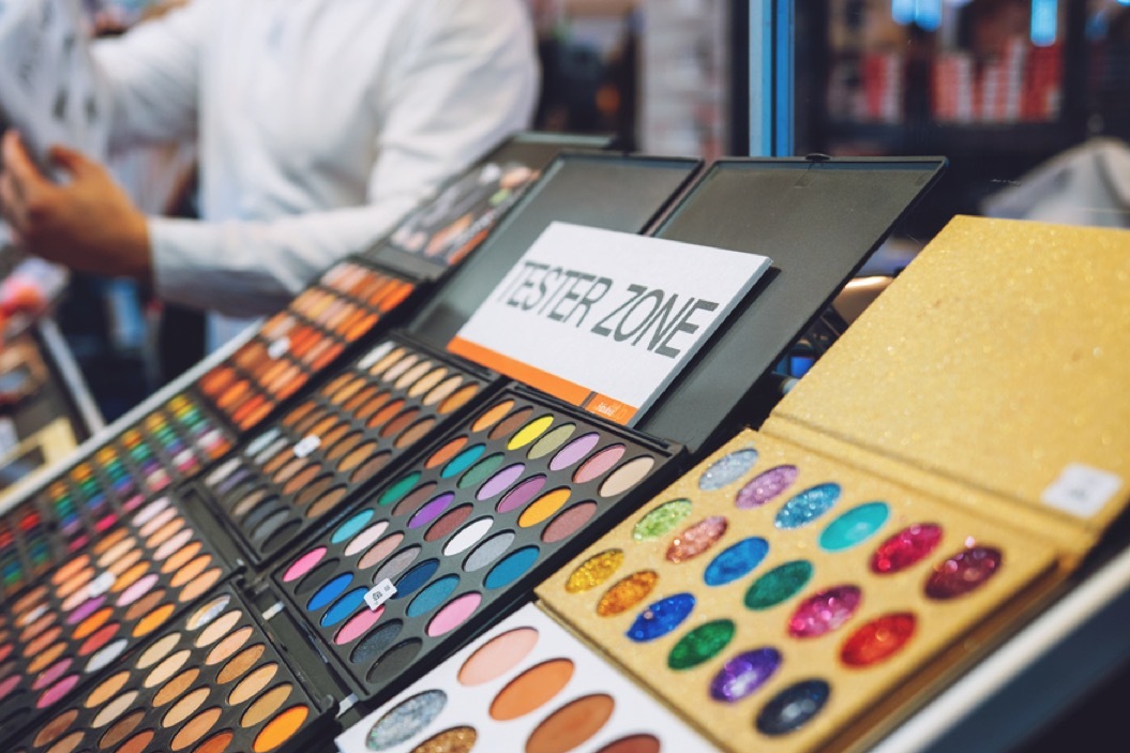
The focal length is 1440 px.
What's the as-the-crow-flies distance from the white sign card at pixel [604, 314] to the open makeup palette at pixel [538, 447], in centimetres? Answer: 7.0
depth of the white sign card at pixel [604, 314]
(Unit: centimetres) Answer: 60.2
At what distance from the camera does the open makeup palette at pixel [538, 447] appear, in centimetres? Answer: 57.1
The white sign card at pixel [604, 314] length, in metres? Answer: 0.138
